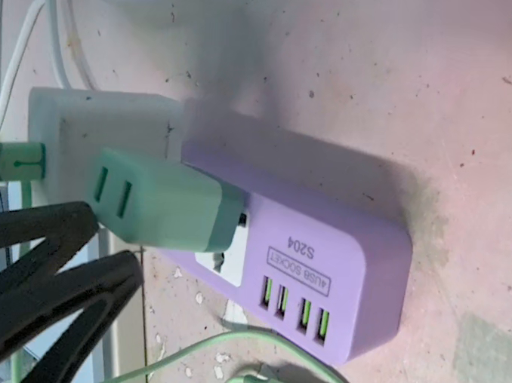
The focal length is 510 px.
From the viewpoint of this photo, the green charger adapter is 190 millimeters away.
At its longest, the green charger adapter measures roughly 58 millimeters.
